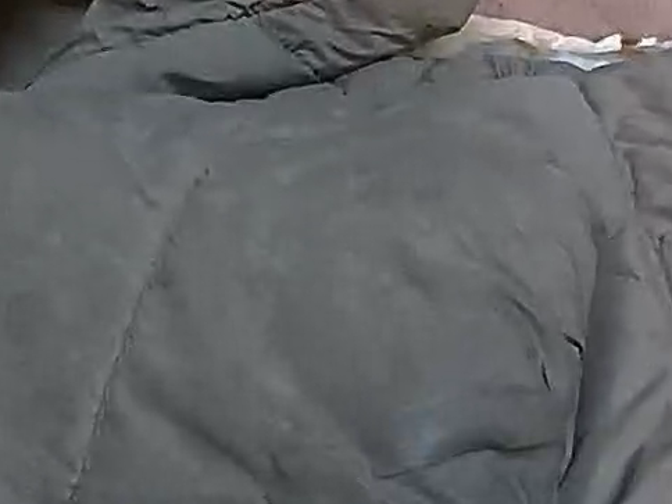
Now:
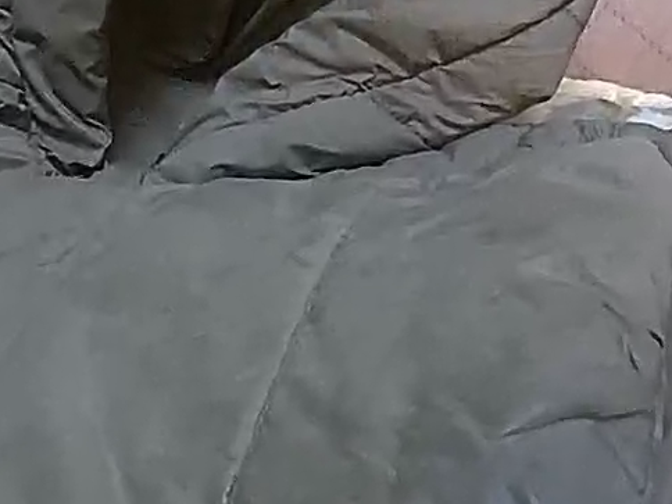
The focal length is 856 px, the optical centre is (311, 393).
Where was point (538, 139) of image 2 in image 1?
[441, 75]
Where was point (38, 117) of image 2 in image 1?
out of view
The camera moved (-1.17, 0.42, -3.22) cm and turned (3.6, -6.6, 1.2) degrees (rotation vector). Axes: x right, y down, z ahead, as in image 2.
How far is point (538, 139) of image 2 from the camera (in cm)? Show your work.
In image 1: (441, 75)
Lens distortion: too large to triangulate
Depth ≈ 29.9 cm
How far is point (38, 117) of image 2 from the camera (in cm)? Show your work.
In image 1: out of view, so can't triangulate
Depth ≈ 34.2 cm
